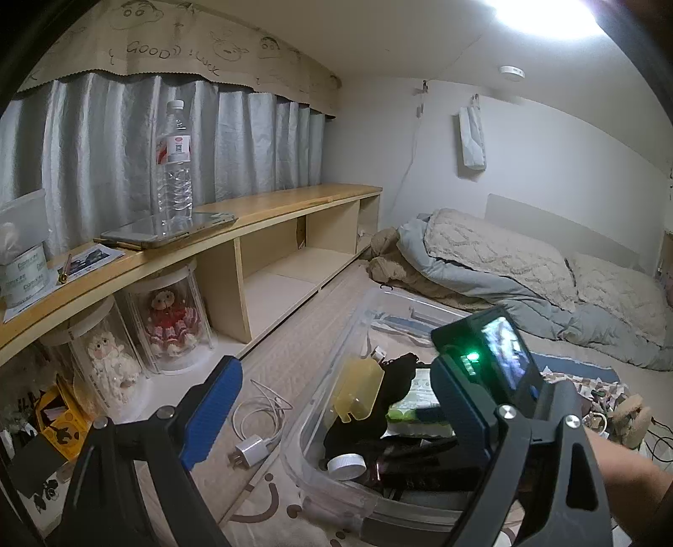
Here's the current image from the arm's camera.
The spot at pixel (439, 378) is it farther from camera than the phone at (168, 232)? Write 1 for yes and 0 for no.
0
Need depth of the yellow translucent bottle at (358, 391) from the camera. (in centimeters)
about 34.6 centimeters
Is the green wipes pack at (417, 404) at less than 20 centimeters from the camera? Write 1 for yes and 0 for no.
0
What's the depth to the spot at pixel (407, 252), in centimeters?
about 83.9 centimeters
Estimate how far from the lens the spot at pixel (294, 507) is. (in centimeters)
about 25.4 centimeters
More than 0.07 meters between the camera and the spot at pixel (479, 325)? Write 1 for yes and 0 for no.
1
